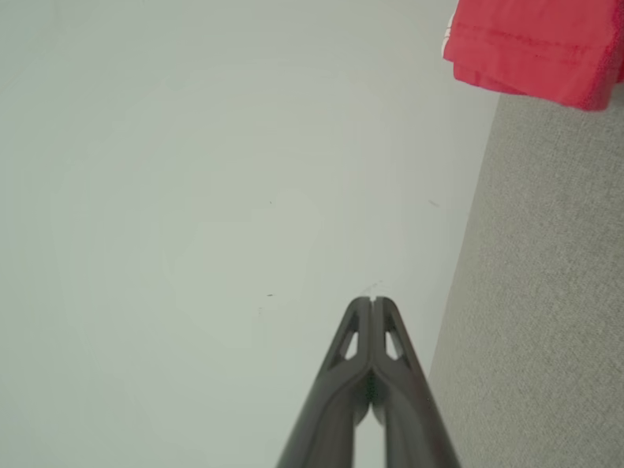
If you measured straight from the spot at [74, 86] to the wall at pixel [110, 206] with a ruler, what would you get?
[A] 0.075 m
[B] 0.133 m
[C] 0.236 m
B
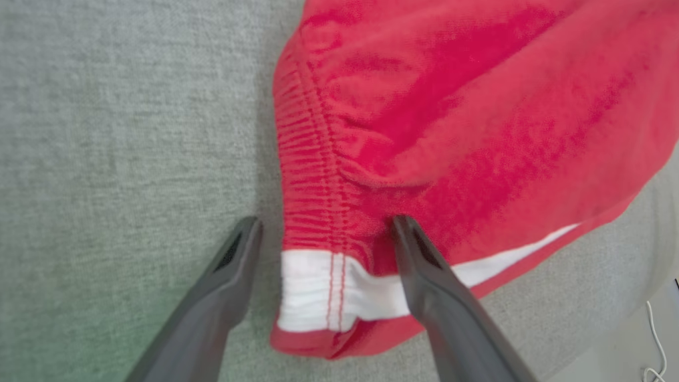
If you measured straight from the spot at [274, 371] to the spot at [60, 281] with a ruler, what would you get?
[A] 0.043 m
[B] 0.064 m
B
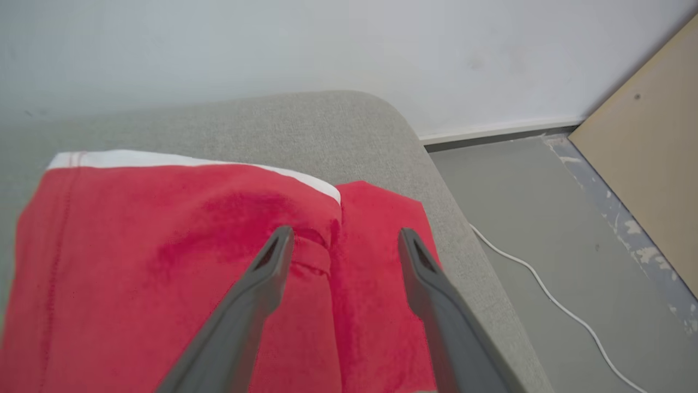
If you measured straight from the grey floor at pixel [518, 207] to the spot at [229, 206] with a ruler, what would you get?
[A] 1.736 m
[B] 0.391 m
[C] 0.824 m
C
